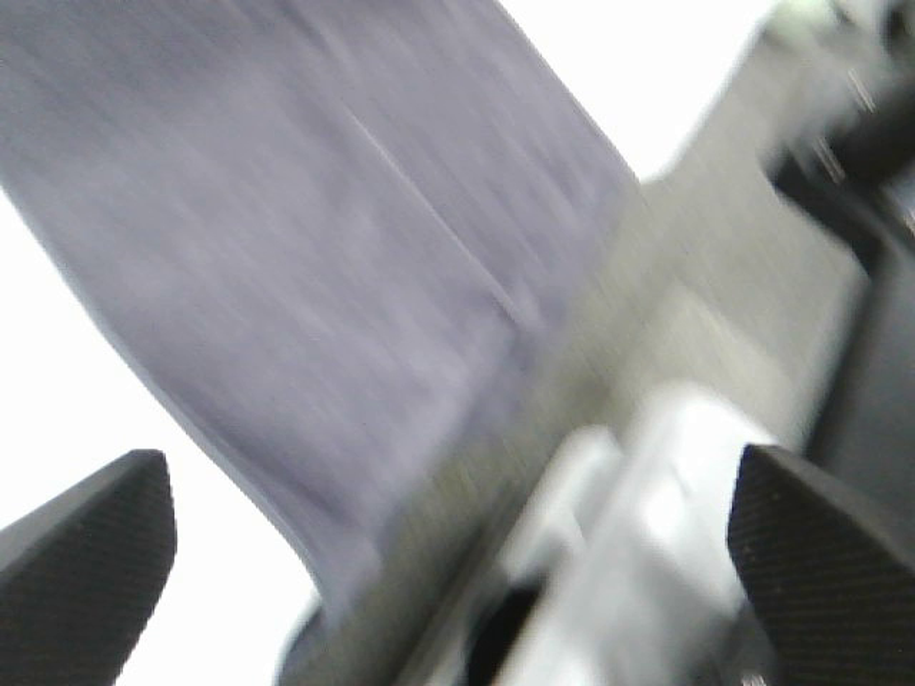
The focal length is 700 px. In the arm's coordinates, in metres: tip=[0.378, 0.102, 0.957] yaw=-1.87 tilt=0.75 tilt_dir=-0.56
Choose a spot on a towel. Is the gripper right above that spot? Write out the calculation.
Towel: pixel (316, 215)
Spot straight below the gripper: (325, 545)
Offset right in the picture ≈ -0.017 m
Offset up in the picture ≈ 0.172 m
Picture right, in the arm's axes = (cos(yaw), sin(yaw)) = (cos(-1.87), sin(-1.87)) = (-0.295, -0.956)
Picture up, in the arm's axes = (-sin(yaw), cos(yaw)) = (0.956, -0.295)
Move = offset right × picture right + offset up × picture up = -0.017 × (-0.295, -0.956) + 0.172 × (0.956, -0.295) = (0.169, -0.034) m
Target = tip + move = (0.378, 0.102) + (0.169, -0.034) = (0.547, 0.068) m
Distance to move = √(0.169² + (-0.034)²) = 0.172 m
Lined up (within 0.02 m)? 0.172 ≥ 0.02, so no
